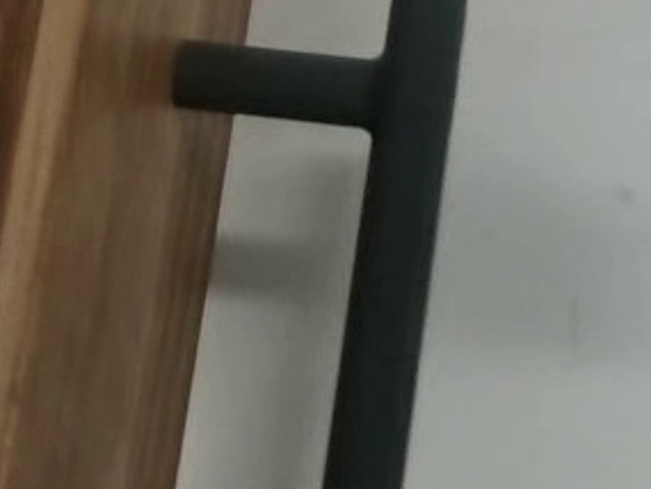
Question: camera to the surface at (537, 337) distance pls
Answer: Somewhere near 32.1 centimetres.

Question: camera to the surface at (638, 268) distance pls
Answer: Somewhere near 32.0 centimetres.

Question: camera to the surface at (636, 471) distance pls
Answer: Somewhere near 31.0 centimetres.

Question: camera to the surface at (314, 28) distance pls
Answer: Somewhere near 34.7 centimetres.

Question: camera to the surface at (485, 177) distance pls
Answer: Somewhere near 33.2 centimetres.

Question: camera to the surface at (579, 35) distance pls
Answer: Somewhere near 33.5 centimetres.

